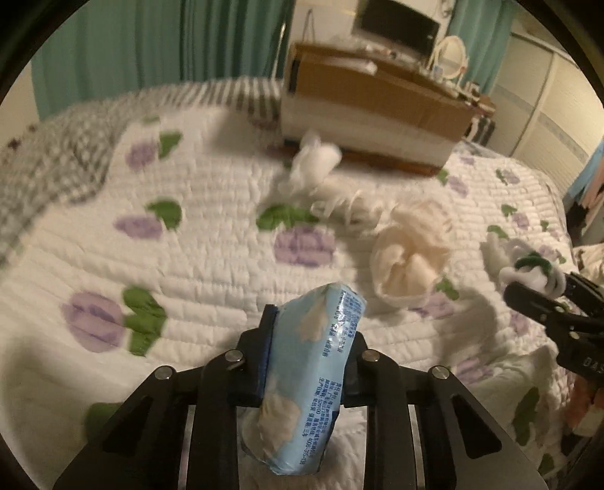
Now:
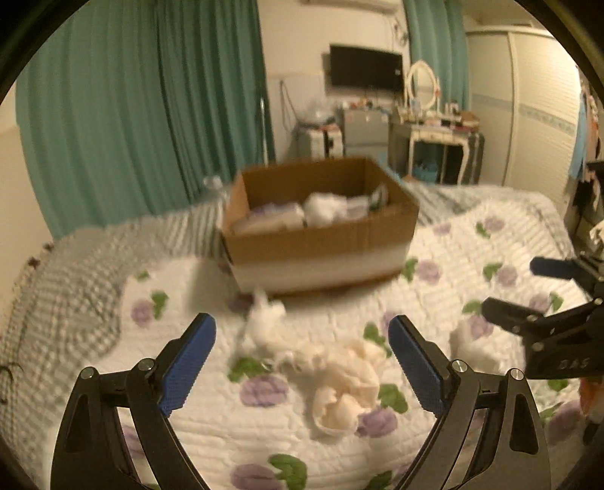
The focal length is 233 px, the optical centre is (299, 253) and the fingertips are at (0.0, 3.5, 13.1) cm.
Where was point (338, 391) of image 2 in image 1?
[407, 250]
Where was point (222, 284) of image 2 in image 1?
[253, 134]
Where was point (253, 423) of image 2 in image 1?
[293, 286]
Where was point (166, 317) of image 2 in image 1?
[177, 155]
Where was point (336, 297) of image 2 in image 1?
[381, 171]
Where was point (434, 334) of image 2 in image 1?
[467, 237]
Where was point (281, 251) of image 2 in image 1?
[349, 95]
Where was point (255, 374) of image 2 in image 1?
[295, 224]
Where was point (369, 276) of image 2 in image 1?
[416, 161]
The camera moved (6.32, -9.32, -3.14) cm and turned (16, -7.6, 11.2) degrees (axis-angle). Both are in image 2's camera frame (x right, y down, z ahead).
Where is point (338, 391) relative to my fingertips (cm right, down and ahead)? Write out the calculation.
In image 1: (407, 250)
Lens distortion: large, but it has little effect on this depth
Corrected for the turn = (407, 250) rotated by (-16, 7.6, -11.2) degrees = (454, 292)
Disparity in x = 454 - 338 = 116 px
Pixels from centre = 454 - 299 = 155 px
Depth = (focal length * move right - pixels from centre * move ahead) / disparity = (233 * 6.32 - 155 * (-3.14)) / 116 = (1472.56 - (-486.7)) / 116 = 1959.26 / 116 = 16.9 cm
Right of the camera ≈ 3.3 cm
Down from the camera ≈ 11.6 cm
Offset = (right, down, depth) - fingertips = (3.3, 11.6, 16.9) - (0.0, 3.5, 13.1) = (3.3, 8.1, 3.8) cm
Is that point where the fingertips would close? no
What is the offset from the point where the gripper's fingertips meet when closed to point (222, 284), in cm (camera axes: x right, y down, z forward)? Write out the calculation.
In image 1: (253, 134)
Lens distortion: too large to triangulate
Depth ≈ 28.1 cm
Right of the camera ≈ -9.6 cm
Down from the camera ≈ 3.9 cm
Offset = (right, down, depth) - fingertips = (-9.6, 3.9, 28.1) - (0.0, 3.5, 13.1) = (-9.6, 0.4, 15.0) cm
Is that point where the fingertips would close? no
